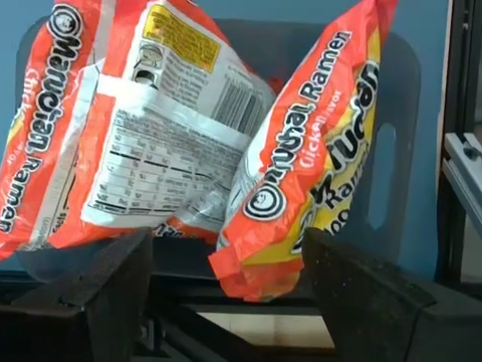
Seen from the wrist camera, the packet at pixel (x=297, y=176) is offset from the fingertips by 25 mm right.
